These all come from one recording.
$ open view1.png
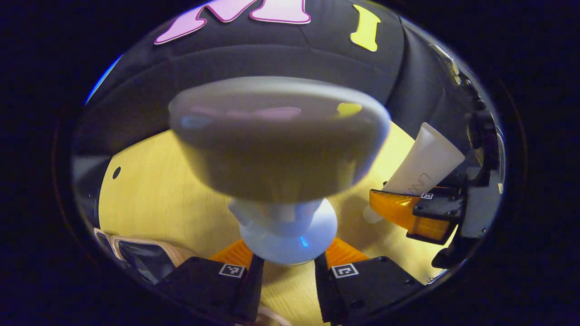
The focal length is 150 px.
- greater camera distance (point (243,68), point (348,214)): Point (243,68)
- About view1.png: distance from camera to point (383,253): 16.2 centimeters
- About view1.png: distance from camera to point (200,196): 22.2 centimeters
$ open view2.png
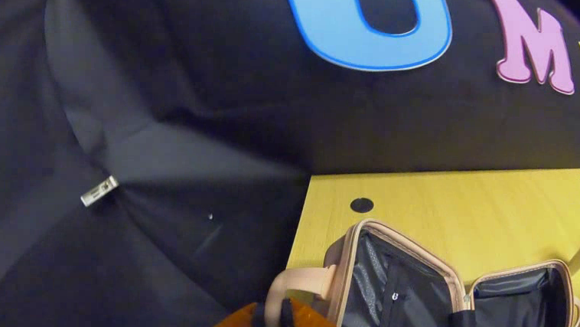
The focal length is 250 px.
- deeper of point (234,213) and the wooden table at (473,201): Point (234,213)
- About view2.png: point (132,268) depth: 41.6 centimeters
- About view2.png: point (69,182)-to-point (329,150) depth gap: 23.7 centimeters
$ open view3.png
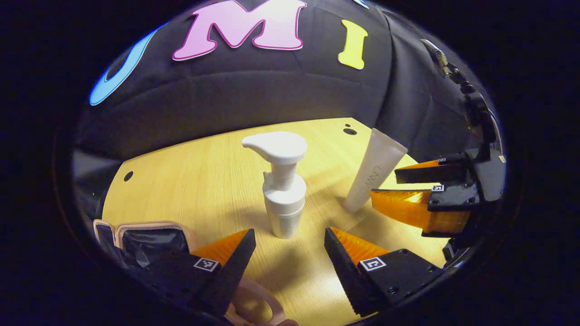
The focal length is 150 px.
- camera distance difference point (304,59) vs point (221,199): 5.0 centimeters
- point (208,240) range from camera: 19.4 centimeters
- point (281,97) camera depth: 41.0 centimeters
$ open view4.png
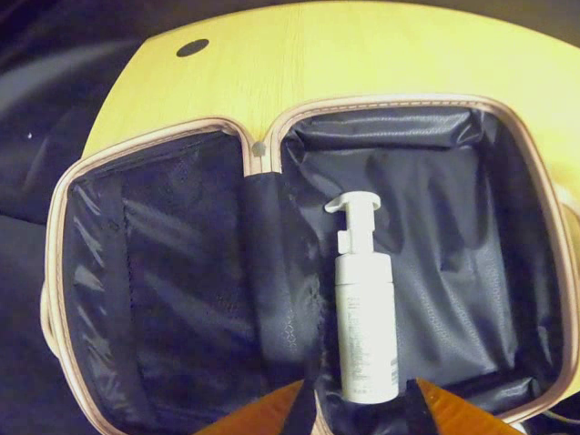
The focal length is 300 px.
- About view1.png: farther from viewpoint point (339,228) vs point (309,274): Point (339,228)
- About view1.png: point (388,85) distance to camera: 46.4 centimeters
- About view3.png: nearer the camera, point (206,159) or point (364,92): Point (206,159)
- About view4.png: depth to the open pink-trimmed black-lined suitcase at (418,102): 22.6 centimeters
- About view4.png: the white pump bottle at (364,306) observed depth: 19.4 centimeters
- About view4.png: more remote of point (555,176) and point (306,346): Point (555,176)
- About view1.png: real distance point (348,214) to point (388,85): 69.4 centimeters
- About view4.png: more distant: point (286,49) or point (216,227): Point (286,49)
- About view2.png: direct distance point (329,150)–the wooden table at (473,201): 39.3 centimeters
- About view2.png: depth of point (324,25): 35.0 centimeters
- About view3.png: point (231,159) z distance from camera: 35.8 centimeters
